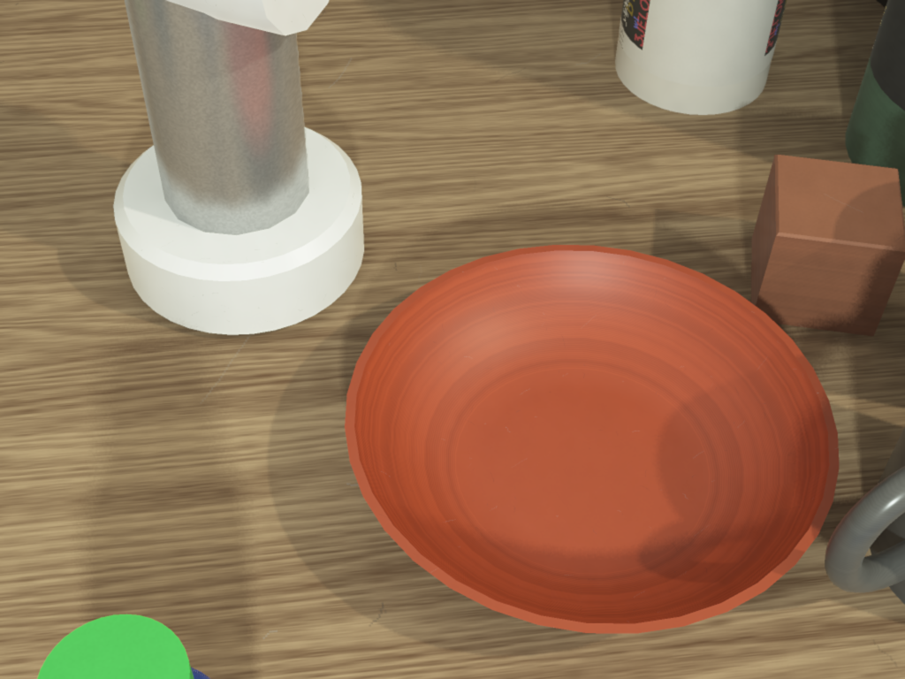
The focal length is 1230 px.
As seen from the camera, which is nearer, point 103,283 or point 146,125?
point 103,283

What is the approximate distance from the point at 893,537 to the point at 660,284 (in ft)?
0.382

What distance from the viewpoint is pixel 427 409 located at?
409mm

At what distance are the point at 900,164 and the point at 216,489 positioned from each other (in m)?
0.295

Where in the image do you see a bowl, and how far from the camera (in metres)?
[591,438], 0.410 metres

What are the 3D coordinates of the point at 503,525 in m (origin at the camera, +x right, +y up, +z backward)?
(0.016, -0.059, -0.386)

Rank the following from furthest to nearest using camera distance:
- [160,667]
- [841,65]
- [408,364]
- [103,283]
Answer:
[841,65], [103,283], [408,364], [160,667]

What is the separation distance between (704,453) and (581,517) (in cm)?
5.0

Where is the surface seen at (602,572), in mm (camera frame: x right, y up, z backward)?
(46, -71, -376)

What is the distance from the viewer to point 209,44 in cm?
37.0

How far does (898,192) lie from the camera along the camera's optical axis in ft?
1.432

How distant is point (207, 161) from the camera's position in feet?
1.327

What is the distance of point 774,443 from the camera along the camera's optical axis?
1.298 ft

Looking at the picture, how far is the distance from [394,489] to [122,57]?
0.927ft

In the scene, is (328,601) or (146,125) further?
(146,125)

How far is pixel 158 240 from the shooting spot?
16.75 inches

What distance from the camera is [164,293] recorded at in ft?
1.416

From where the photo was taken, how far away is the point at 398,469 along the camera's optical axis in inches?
15.20
